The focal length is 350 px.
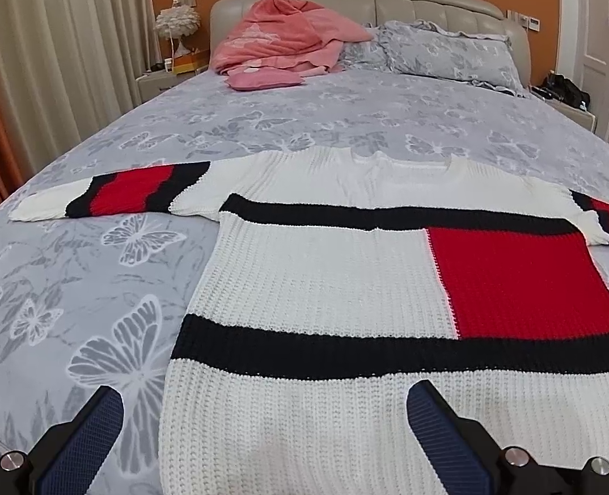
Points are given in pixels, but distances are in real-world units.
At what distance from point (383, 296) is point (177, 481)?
0.212 meters

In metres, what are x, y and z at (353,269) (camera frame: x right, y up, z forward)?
(0.045, -0.019, 0.317)

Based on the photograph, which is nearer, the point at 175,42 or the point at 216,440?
the point at 216,440

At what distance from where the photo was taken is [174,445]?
173 millimetres

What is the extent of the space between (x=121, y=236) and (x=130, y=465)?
280 millimetres

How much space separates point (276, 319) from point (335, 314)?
47 millimetres

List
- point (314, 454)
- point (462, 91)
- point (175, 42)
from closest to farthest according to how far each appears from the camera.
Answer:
1. point (314, 454)
2. point (462, 91)
3. point (175, 42)

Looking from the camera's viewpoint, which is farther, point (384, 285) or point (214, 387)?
point (384, 285)

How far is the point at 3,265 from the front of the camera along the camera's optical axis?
338 millimetres

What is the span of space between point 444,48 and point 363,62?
385 mm

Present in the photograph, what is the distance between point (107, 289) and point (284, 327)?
186 millimetres

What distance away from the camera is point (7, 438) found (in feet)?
0.551

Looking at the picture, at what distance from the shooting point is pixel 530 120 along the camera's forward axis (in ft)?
2.842

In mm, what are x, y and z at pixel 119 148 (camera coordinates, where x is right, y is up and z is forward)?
(-418, 244, 702)

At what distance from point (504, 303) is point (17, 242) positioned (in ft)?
2.017

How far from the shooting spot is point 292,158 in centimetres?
54.0

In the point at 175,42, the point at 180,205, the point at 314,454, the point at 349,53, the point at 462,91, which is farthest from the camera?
the point at 175,42

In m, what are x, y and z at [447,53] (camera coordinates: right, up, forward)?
(0.657, 0.874, 1.278)

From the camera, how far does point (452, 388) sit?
0.207 m

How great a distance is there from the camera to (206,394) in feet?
0.680

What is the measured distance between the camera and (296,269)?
12.51 inches

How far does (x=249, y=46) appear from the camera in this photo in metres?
1.434

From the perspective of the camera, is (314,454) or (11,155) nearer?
(314,454)
